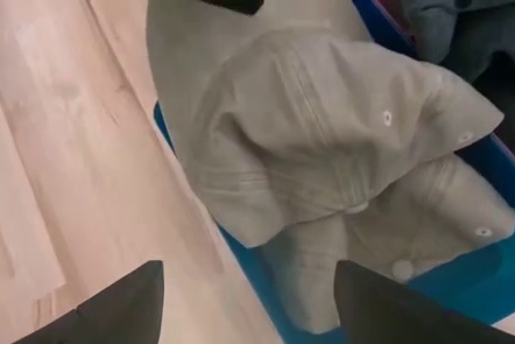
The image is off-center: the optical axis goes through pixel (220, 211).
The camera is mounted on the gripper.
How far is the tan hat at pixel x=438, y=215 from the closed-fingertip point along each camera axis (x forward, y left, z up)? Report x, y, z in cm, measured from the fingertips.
(14.9, -14.2, 1.7)
